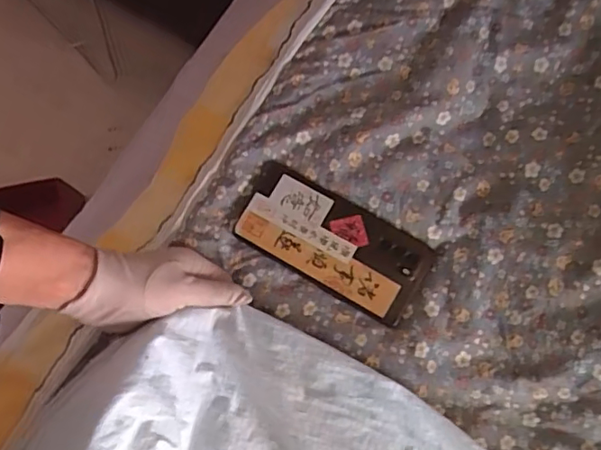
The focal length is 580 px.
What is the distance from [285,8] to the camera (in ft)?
1.88

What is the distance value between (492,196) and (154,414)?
12.64 inches

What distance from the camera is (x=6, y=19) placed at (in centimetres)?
126.5

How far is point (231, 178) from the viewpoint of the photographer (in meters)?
0.53

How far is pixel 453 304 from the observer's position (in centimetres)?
47.6

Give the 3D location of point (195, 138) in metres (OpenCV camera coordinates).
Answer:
(-0.105, -0.088, 0.599)

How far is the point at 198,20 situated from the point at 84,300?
0.67 m

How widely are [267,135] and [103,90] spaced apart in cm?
78.6

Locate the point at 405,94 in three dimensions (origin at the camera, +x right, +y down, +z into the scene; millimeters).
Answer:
(93, -115, 509)

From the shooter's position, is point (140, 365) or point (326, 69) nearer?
point (140, 365)

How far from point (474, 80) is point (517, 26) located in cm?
6.5

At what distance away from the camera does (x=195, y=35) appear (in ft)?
3.45

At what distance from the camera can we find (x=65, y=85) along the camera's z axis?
1219 millimetres

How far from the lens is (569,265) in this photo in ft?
1.44

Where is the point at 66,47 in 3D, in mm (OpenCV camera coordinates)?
(-478, -364, 1231)

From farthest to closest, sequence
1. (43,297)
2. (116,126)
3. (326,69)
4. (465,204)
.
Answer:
(116,126) > (326,69) > (465,204) > (43,297)

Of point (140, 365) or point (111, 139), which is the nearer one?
point (140, 365)

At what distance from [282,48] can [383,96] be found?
0.11 m

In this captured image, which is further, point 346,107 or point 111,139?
point 111,139

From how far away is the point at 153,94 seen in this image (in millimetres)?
1450

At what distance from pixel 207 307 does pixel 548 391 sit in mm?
284

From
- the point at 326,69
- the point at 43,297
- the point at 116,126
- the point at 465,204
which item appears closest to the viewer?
the point at 43,297

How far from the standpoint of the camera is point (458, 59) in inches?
19.79
